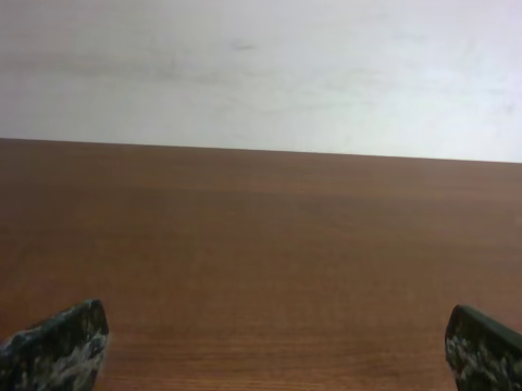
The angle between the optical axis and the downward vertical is 59 degrees.
